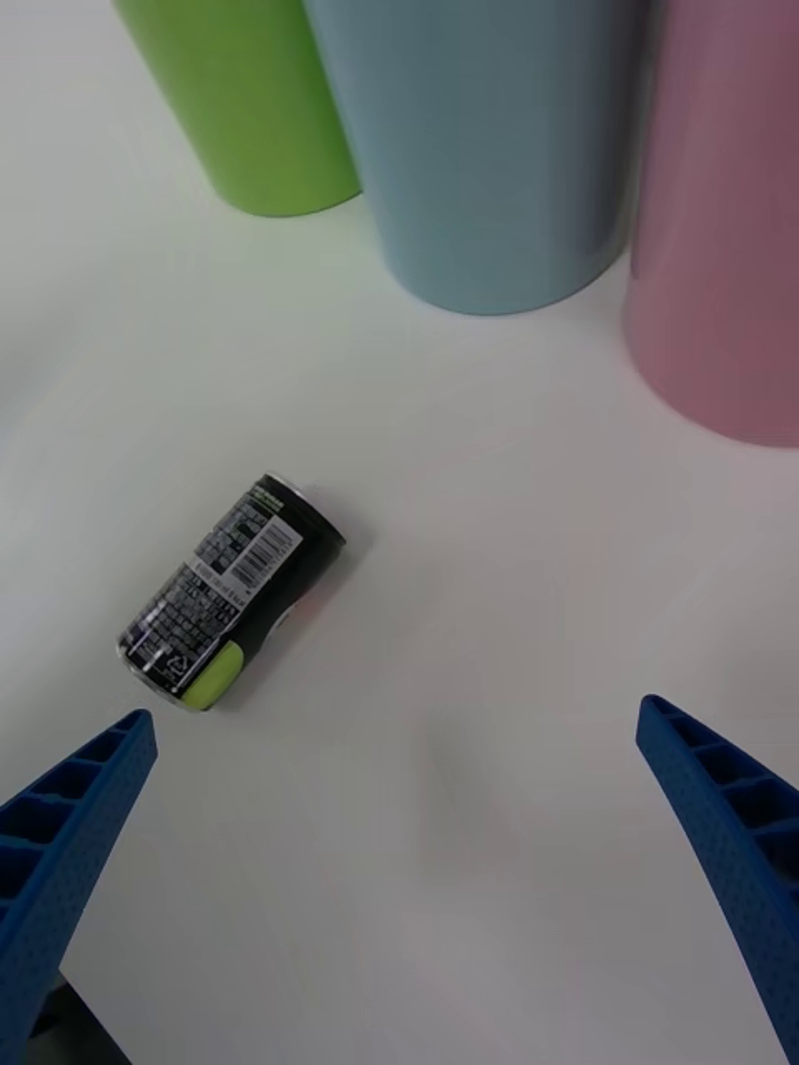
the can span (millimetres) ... 102
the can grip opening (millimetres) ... 49
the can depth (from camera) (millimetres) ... 280
